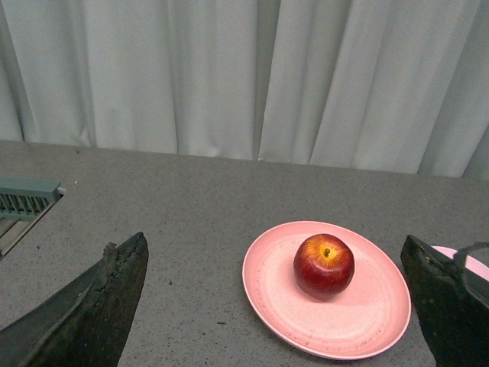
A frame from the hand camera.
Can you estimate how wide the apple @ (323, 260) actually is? 2.9 inches.
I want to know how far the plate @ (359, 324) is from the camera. 15.2 inches.
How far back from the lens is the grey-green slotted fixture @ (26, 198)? 24.4 inches.
